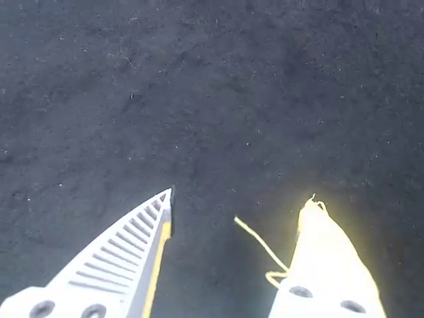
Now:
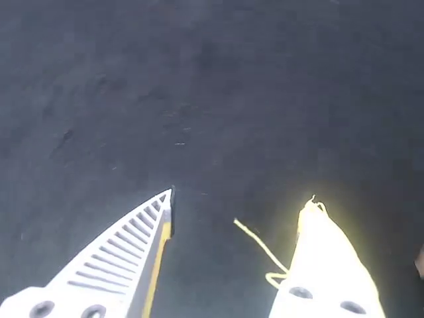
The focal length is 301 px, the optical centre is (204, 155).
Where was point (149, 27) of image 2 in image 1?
[247, 11]
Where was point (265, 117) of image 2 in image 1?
[340, 142]
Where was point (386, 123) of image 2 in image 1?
out of view
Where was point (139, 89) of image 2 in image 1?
[219, 72]
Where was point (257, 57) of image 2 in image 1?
[350, 77]
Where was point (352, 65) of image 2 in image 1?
out of view
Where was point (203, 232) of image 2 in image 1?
[244, 238]
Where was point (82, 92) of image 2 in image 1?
[160, 56]
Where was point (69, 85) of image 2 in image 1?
[149, 45]
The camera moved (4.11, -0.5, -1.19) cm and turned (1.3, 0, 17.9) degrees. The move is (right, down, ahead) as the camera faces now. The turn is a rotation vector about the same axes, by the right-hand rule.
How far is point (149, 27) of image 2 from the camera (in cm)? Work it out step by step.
In image 1: (247, 11)
Lens distortion: small
Corrected for the turn = (247, 11) rotated by (-1.3, 0, -17.9) degrees = (202, 13)
Shift in x = 202 - 149 = 53 px
Pixels from centre = 202 - 204 = -2 px
Depth = (focal length * move right - pixels from centre * move ahead) / shift = (301 * 4.11 - (-2) * (-1.19)) / 53 = (1237.11 - 2.38) / 53 = 1234.73 / 53 = 23.3 cm
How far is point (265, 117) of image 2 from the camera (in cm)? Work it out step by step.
In image 1: (340, 142)
Lens distortion: small
Corrected for the turn = (340, 142) rotated by (-1.3, 0, -17.9) degrees = (330, 108)
Shift in x = 330 - 265 = 65 px
Pixels from centre = 330 - 204 = 126 px
Depth = (focal length * move right - pixels from centre * move ahead) / shift = (301 * 4.11 - 126 * (-1.19)) / 65 = (1237.11 - (-149.94)) / 65 = 1387.05 / 65 = 21.3 cm
